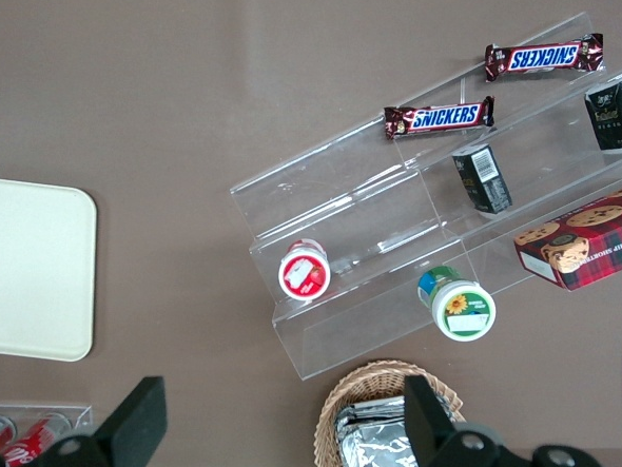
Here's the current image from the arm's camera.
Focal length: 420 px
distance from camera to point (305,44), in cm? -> 54.6 centimeters
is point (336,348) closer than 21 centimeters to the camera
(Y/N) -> N
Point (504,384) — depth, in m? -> 0.618 meters
